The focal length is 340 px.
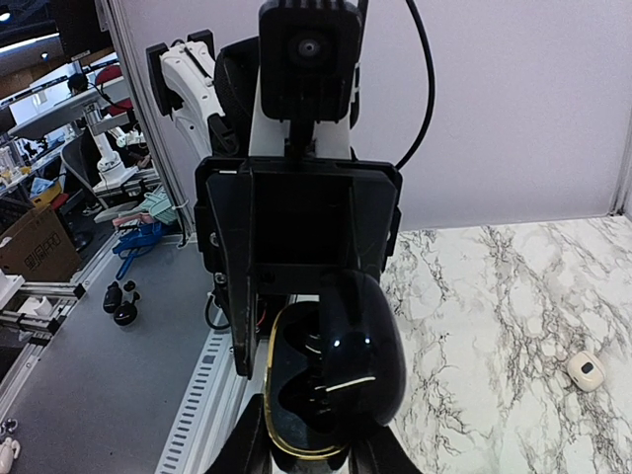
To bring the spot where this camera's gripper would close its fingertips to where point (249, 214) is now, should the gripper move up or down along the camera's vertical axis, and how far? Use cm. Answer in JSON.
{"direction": "up", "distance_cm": 5.9}

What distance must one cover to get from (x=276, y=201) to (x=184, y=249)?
62.4 cm

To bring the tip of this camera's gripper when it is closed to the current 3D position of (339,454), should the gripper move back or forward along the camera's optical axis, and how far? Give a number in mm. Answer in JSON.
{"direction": "back", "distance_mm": 31}

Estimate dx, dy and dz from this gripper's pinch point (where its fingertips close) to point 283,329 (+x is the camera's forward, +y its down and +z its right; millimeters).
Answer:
(3, -24, -8)

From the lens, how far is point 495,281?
1.559 ft

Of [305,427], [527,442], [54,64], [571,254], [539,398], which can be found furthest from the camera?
[54,64]

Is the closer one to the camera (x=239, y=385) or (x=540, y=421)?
(x=540, y=421)

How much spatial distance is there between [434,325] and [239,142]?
34.9cm

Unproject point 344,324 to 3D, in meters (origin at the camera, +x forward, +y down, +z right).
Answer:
(0.079, 0.021, 0.009)

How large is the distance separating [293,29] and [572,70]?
649 millimetres

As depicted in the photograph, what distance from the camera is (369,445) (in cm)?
6.2

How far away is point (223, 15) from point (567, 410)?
77.5 cm

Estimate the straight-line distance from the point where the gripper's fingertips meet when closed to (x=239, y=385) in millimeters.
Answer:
366

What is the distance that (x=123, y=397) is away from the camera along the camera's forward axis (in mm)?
417

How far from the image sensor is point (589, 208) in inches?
23.39

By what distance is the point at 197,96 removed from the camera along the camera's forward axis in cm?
32.8

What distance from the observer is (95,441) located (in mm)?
353

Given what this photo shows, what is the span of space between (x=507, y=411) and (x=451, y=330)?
140mm

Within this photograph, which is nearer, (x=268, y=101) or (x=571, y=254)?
(x=268, y=101)

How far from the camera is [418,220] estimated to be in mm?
684

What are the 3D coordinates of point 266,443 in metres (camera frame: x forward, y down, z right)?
(0.071, 0.050, -0.010)

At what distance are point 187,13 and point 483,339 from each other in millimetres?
713

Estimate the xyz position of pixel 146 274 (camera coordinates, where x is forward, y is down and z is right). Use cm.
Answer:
(66.7, 8.4, -34.2)

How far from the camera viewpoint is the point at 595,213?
1.958 feet

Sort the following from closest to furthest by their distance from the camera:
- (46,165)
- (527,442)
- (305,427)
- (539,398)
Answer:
(305,427), (527,442), (539,398), (46,165)

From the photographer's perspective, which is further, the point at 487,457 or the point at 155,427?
the point at 155,427

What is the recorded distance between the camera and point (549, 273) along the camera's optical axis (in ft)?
1.501
